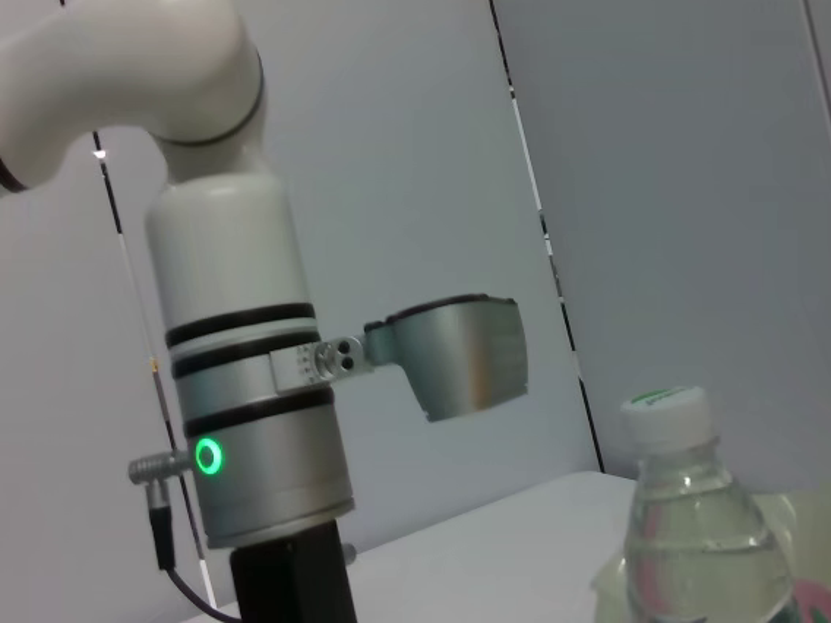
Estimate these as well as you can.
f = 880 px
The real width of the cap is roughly 3 cm.
